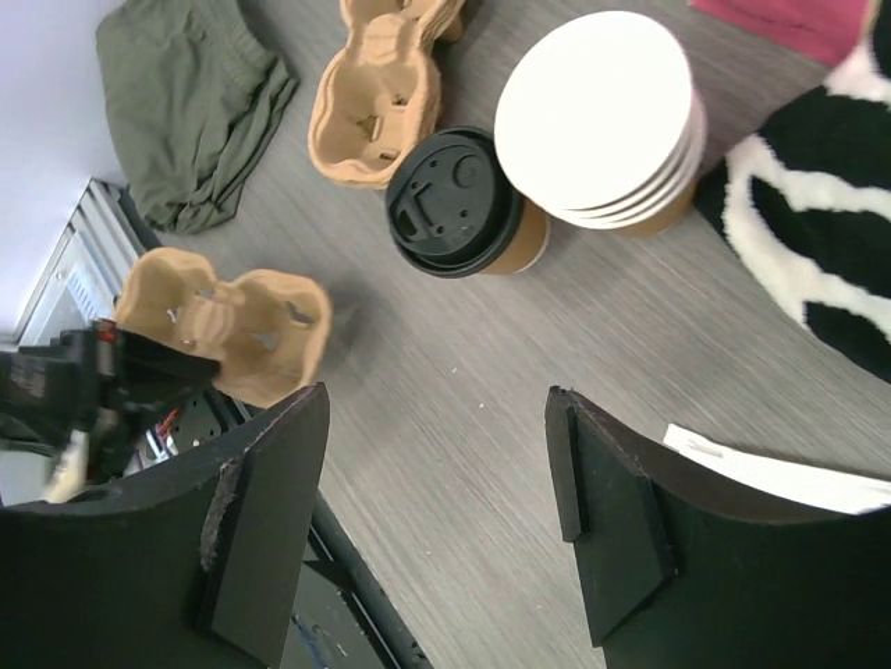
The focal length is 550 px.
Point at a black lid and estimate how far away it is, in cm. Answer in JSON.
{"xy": [453, 202], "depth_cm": 30.7}
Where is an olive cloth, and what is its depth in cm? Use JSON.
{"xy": [199, 94], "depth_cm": 56.0}
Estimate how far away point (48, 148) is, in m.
0.638
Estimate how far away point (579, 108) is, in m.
0.243
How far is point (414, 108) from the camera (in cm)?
37.8
